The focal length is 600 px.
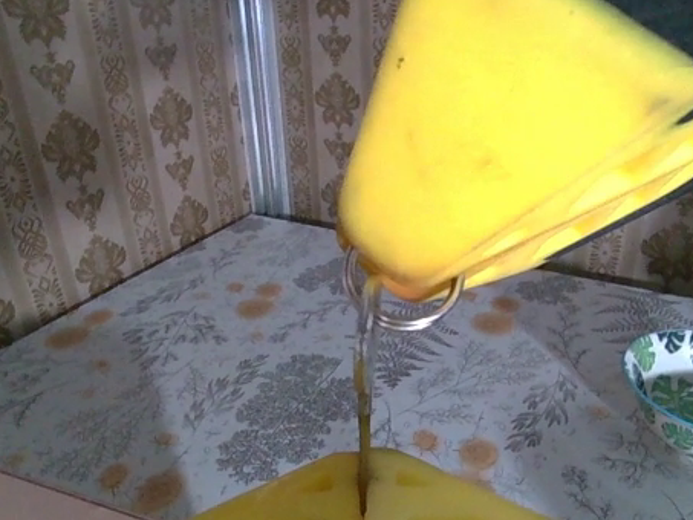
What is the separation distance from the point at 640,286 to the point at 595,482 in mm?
356

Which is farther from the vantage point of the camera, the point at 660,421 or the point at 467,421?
the point at 467,421

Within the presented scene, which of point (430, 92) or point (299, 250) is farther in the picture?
point (299, 250)

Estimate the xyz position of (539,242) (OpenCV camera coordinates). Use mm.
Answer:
(25, -2, 77)

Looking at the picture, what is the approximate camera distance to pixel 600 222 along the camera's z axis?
0.08m

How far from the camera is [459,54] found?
61mm

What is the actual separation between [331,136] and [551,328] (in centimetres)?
40.5

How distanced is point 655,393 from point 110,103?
595 mm

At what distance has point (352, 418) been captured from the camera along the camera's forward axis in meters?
0.46

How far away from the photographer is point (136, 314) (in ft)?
2.02

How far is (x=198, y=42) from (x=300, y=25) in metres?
0.13

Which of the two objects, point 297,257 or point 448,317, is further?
point 297,257

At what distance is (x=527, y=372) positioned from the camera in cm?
50.2

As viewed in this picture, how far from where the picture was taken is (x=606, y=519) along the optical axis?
0.36 m

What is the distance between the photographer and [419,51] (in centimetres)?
6.3

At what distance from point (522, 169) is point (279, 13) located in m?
0.79

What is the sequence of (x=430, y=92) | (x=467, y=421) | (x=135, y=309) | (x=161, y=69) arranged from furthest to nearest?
(x=161, y=69)
(x=135, y=309)
(x=467, y=421)
(x=430, y=92)

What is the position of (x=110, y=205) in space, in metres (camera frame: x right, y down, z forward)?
(-0.264, -0.061, 0.671)

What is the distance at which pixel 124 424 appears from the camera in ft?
1.52

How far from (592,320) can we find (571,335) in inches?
1.55

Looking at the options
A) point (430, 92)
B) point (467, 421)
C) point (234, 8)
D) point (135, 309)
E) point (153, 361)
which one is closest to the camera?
point (430, 92)

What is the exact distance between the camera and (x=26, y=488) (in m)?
0.29

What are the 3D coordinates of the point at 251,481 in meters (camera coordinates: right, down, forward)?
(-0.065, 0.151, 0.406)
